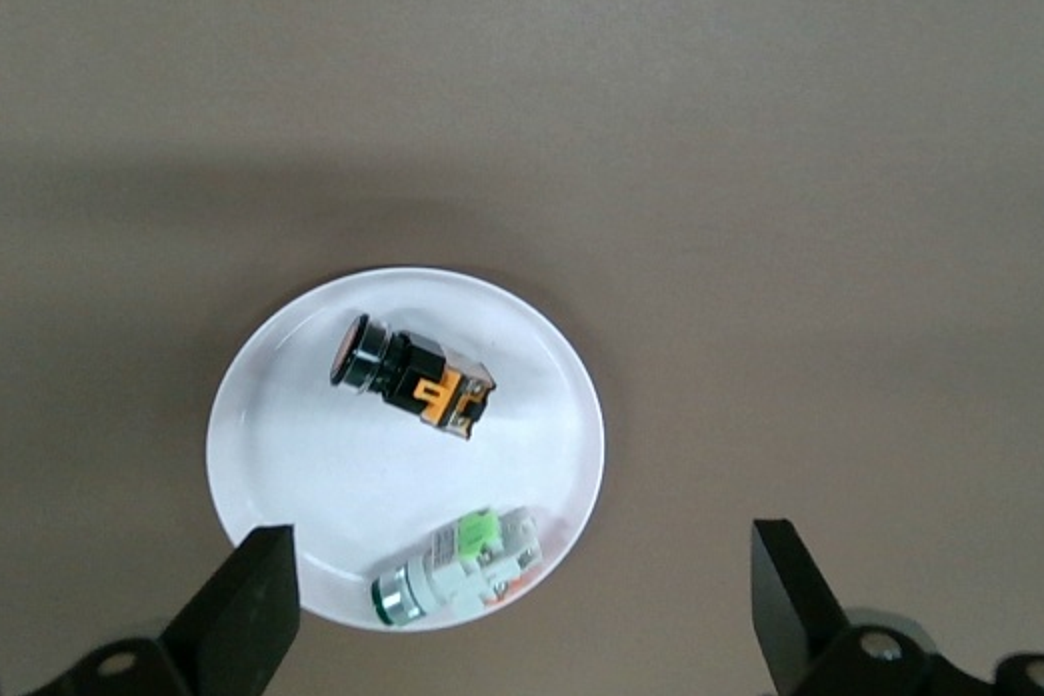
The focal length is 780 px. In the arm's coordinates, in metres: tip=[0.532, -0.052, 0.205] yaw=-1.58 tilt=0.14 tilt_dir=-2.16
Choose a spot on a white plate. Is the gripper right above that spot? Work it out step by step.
White plate: pixel (305, 453)
Spot straight below the gripper: (496, 301)
Offset right in the picture ≈ -0.095 m
Offset up in the picture ≈ -0.073 m
Picture right, in the arm's axes = (cos(yaw), sin(yaw)) = (cos(-1.58), sin(-1.58)) = (-0.009, -1.000)
Picture up, in the arm's axes = (-sin(yaw), cos(yaw)) = (1.000, -0.009)
Move = offset right × picture right + offset up × picture up = -0.095 × (-0.009, -1.000) + (-0.073) × (1.000, -0.009) = (-0.072, 0.096) m
Goal = tip + move = (0.532, -0.052) + (-0.072, 0.096) = (0.460, 0.044) m
Length of the move = √((-0.072)² + 0.096²) = 0.120 m
Lined up (within 0.02 m)? 0.120 ≥ 0.02, so no
